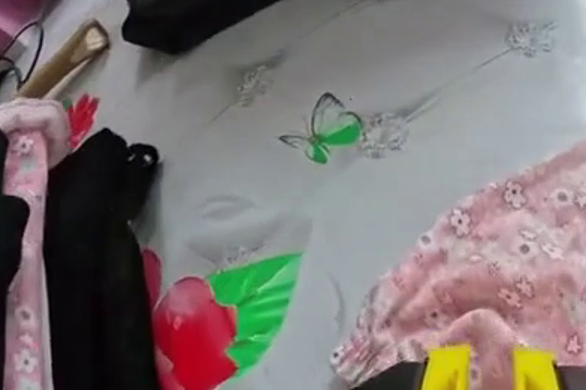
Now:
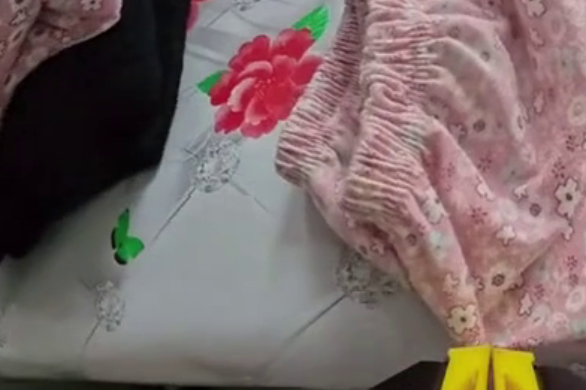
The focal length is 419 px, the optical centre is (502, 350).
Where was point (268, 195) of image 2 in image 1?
out of view
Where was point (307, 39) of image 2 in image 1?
out of view
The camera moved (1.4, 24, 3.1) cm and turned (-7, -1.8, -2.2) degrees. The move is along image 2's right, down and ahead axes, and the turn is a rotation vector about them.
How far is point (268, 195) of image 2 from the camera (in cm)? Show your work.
Match in image 1: out of view, so can't triangulate
Depth by eye ≈ 18.1 cm
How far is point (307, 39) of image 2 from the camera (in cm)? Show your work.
Match in image 1: out of view, so can't triangulate
Depth by eye ≈ 17.9 cm
